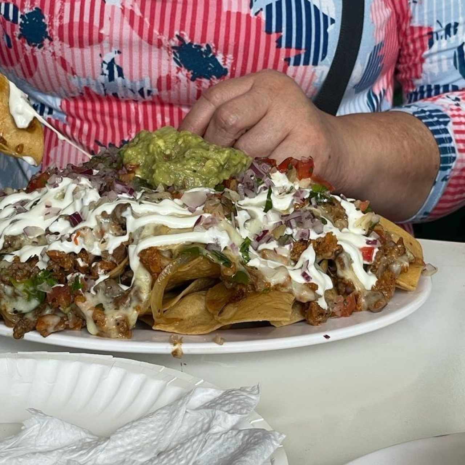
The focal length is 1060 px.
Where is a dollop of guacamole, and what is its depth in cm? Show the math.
Location: (182, 159)
Endpoints: (120, 151), (247, 167)
Size in the image = sqrt((247 - 120)^2 + (167 - 151)^2) = 128 px
Actual size ≈ 8.6 cm
Distance from the camera = focal length * actual size / size in the image = 1060 * 8.6 / 128 = 71.2 cm
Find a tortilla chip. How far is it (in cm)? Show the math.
Location: (259, 308)
Endpoints: (210, 314), (293, 302)
Size in the image = sqrt((293 - 210)^2 + (314 - 302)^2) = 84 px
Actual size ≈ 4.9 cm
Distance from the camera = focal length * actual size / size in the image = 1060 * 4.9 / 84 = 61.8 cm
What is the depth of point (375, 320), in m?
0.628
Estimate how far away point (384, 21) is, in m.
0.875
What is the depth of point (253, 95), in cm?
75.7
